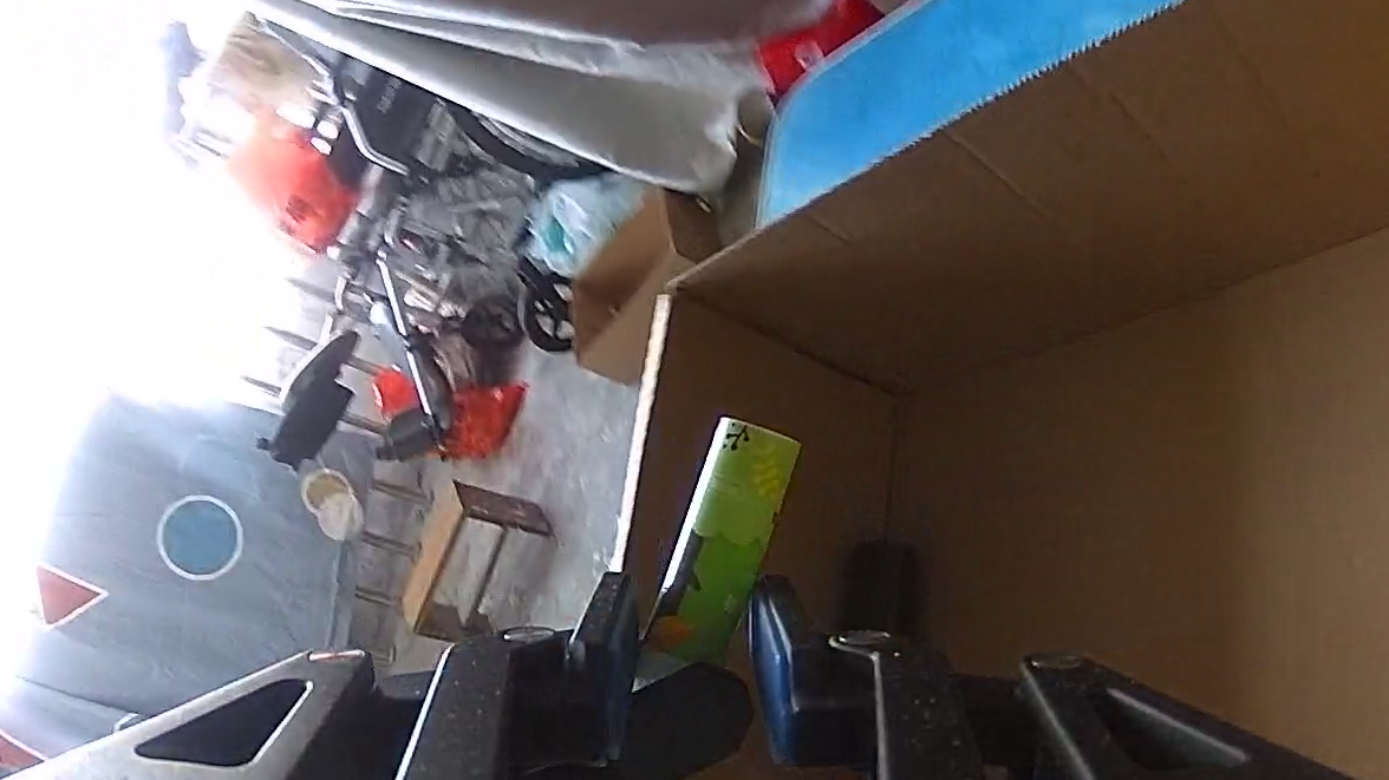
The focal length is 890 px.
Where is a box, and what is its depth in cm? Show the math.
Position in the image: (666, 236)
Edge pixels: (584, 366), (686, 195)
Apparent size = sqrt((686 - 584)^2 + (366 - 195)^2) = 199 px
Actual size ≈ 34.7 cm
Depth = focal length * actual size / apparent size = 890 * 34.7 / 199 = 155.2 cm
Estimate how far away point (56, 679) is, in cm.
167.6
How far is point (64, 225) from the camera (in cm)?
184.4
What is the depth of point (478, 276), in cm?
187.5
